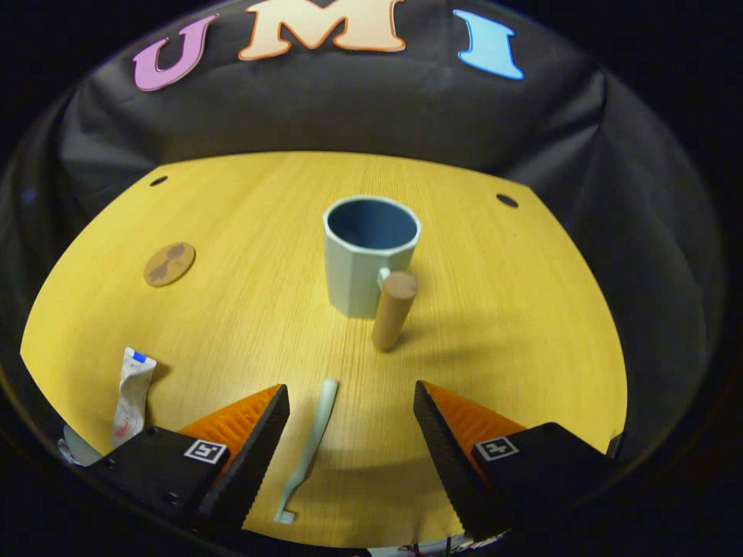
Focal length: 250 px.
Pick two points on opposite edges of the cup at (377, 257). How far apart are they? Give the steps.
Physical size ~ 6.6 cm
Endpoints: (325, 257), (410, 257)
Apparent size = 410 - 325 = 85 px
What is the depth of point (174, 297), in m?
0.249
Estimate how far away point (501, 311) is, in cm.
26.1
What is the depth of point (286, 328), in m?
0.238
